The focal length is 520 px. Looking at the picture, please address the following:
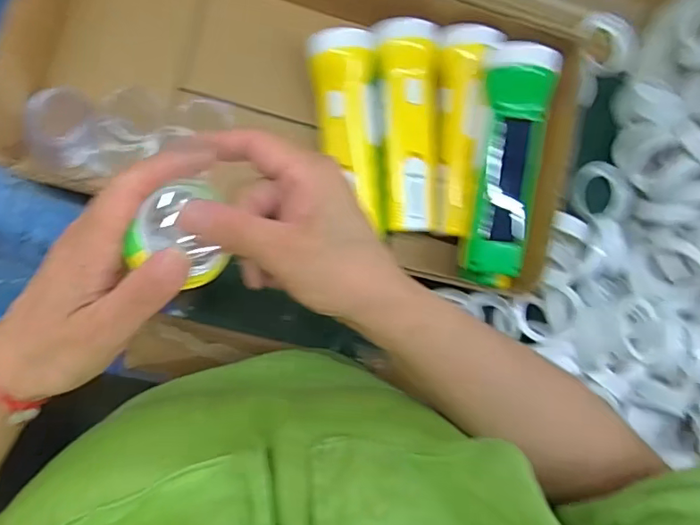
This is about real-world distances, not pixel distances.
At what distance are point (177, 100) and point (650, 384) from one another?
0.463 m

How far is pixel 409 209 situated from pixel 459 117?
8.8 centimetres

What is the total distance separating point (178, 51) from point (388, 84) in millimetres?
178

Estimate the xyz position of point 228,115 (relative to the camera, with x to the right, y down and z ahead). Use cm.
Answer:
(-10.6, -12.7, 44.4)

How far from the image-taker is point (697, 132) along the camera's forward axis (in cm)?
47.1

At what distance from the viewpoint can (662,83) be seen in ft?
1.754

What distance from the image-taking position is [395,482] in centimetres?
23.5

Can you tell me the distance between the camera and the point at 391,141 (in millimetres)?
432

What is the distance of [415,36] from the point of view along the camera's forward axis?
438mm

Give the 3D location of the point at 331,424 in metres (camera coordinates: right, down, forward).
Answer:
(-0.010, 0.084, 0.270)

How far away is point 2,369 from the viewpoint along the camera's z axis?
0.233 m

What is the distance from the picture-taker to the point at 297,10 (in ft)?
1.539

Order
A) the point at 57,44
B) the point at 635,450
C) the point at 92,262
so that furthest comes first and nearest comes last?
the point at 57,44 > the point at 635,450 > the point at 92,262

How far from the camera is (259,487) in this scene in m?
0.225

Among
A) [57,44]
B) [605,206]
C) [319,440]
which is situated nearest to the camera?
[319,440]

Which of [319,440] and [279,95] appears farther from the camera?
[279,95]

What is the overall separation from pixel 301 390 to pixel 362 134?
21.7cm

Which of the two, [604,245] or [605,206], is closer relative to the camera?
[604,245]

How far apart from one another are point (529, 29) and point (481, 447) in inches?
13.21

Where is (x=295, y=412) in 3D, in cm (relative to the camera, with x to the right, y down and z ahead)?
(-3.0, 8.1, 27.9)

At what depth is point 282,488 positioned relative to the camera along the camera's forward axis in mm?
227

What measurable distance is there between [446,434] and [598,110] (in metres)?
0.416

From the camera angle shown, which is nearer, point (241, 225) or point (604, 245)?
point (241, 225)
